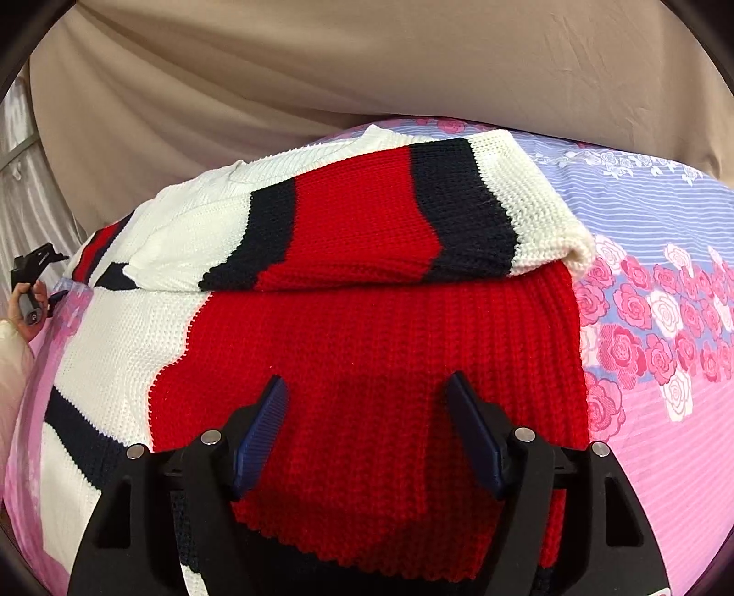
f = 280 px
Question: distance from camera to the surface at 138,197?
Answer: 0.492 m

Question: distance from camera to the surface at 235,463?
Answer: 0.066 m

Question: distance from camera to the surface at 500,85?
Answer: 0.237 m

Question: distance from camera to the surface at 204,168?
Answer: 0.455 m

